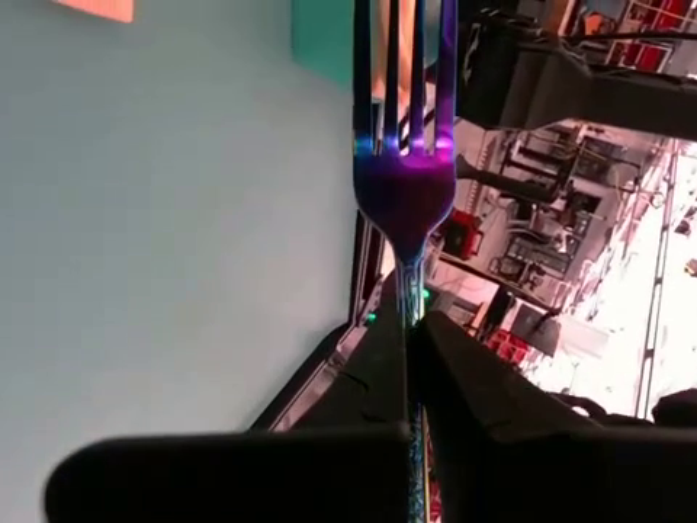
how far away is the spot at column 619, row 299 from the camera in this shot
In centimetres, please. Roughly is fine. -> I'd say 390 centimetres.
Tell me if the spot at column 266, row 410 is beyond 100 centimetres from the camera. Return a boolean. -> False
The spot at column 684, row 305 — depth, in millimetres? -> It's roughly 3645 millimetres from the lens.
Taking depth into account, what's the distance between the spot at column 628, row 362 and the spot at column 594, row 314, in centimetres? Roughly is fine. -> 47 centimetres
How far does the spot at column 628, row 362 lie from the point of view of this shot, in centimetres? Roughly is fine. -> The spot at column 628, row 362 sits about 362 centimetres away.
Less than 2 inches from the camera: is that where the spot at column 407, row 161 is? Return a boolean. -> False
